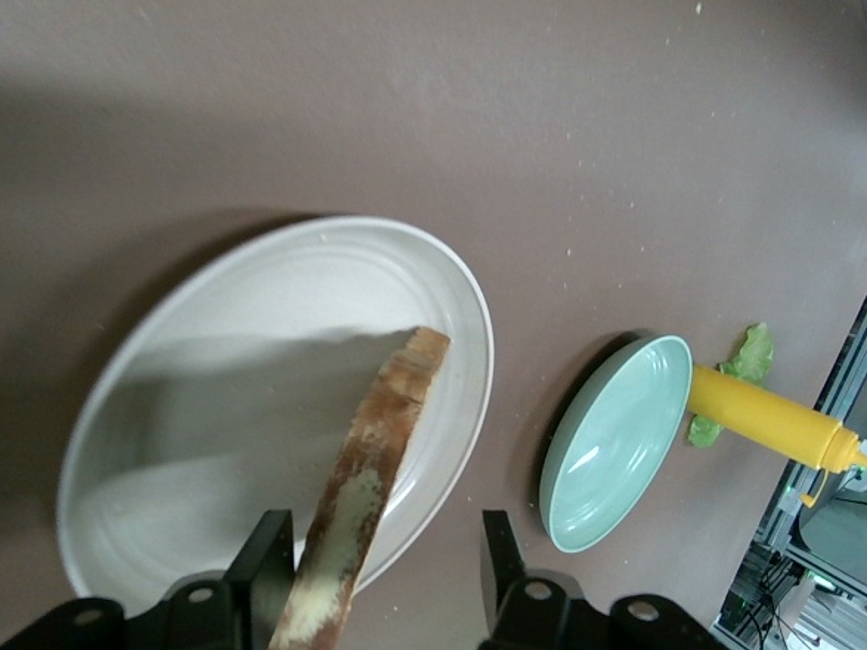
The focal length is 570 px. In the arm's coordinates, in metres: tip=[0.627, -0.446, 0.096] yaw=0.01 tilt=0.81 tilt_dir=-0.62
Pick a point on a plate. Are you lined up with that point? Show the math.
Plate: at (216, 418)
Going straight down, the gripper lands at: (346, 498)
Error right in the picture ≈ -0.010 m
Error up in the picture ≈ -0.012 m (measured in the arm's xy plane; from this camera angle, the point appears above the landing spot)
Picture right, in the arm's axes = (cos(yaw), sin(yaw)) = (cos(0.01), sin(0.01)) = (1.000, 0.010)
Picture up, in the arm's axes = (-sin(yaw), cos(yaw)) = (-0.010, 1.000)
Move = error right · picture right + error up · picture up = -0.010 · (1.000, 0.010) + (-0.012) · (-0.010, 1.000) = (-0.010, -0.012) m
Target = tip + move = (0.627, -0.446) + (-0.010, -0.012) = (0.617, -0.458) m
Length of the move = √((-0.010)² + (-0.012)²) = 0.016 m
Lined up (within 0.02 m)? 0.016 < 0.02, so yes
